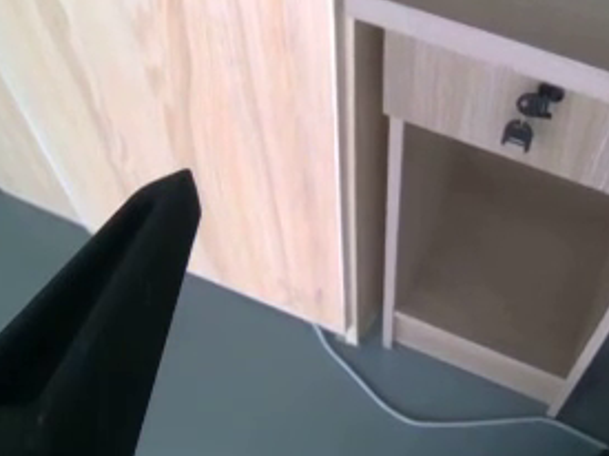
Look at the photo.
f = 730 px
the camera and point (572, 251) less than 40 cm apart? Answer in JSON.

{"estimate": false}

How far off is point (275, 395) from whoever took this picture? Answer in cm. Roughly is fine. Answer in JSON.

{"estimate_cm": 112}

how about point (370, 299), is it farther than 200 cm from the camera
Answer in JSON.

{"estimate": false}

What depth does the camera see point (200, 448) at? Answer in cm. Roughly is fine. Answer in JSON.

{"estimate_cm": 109}

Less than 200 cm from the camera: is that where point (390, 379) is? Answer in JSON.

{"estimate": true}

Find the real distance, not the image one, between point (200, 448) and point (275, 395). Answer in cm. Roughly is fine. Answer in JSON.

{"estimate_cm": 13}

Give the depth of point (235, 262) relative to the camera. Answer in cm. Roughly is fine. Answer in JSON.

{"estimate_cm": 101}

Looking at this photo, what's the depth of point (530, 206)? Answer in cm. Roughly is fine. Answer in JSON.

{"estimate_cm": 111}

